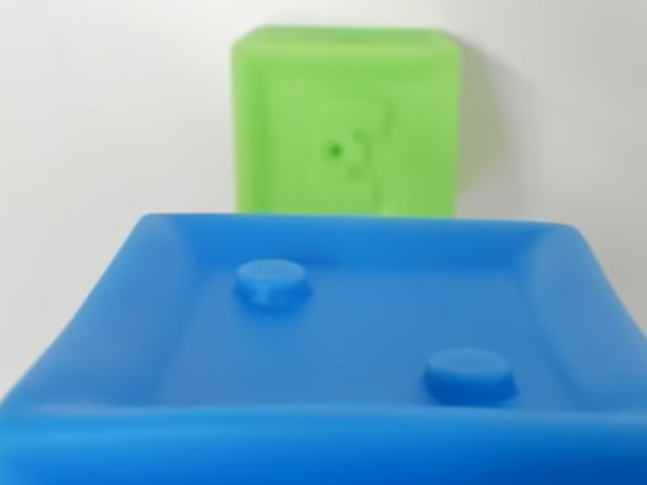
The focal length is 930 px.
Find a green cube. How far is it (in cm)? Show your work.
Pixel: (347, 112)
Endpoints: (236, 119), (457, 123)
Span in pixels = sqrt((457 - 236)^2 + (123 - 119)^2) = 221 px
Real span: about 5.4 cm
Distance = focal length * real span / span in pixels = 930 * 5.4 / 221 = 22.7 cm
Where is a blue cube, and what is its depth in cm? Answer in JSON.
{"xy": [310, 441], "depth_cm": 6.8}
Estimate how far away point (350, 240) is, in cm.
10.4
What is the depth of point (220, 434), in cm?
6.8
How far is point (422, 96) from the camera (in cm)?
22.3
